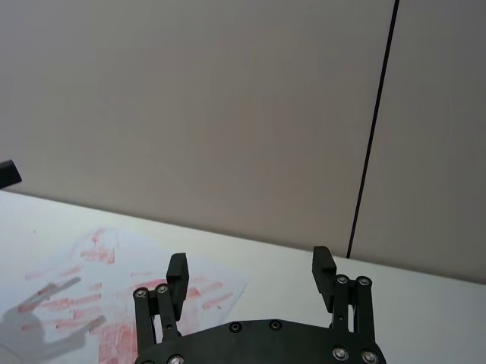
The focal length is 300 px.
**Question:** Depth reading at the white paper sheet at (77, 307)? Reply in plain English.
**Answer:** The distance between the lens and the white paper sheet at (77, 307) is 36.8 centimetres.

